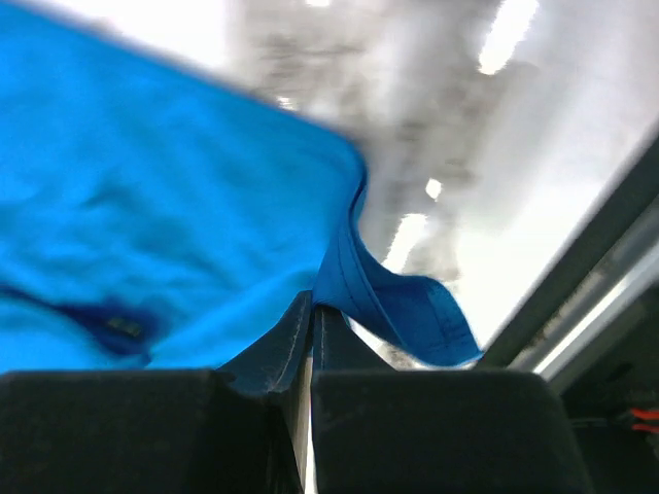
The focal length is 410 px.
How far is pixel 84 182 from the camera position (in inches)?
7.22

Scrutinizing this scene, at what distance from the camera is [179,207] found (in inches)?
7.19

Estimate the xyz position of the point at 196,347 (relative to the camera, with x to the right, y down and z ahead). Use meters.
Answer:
(-0.077, 0.056, 0.228)

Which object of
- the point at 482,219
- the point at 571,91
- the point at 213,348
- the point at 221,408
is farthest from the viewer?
the point at 213,348

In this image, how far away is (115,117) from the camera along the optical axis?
16.4cm

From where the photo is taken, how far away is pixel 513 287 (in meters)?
0.185

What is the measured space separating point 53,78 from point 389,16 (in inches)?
5.23

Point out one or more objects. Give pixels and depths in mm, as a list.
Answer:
- cloth (155,227): 191 mm

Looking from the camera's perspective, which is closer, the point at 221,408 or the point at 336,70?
the point at 221,408

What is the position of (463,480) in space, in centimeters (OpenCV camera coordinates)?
(0.9, 1.6, 2.9)

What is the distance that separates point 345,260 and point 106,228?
0.415 ft

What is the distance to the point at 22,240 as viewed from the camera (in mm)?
207

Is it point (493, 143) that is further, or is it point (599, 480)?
point (599, 480)

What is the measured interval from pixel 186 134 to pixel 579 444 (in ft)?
0.767

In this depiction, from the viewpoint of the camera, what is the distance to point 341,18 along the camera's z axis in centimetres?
13.6

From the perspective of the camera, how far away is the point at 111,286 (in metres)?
0.216

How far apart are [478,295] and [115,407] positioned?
18.0cm

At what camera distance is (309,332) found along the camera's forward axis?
4.22 inches
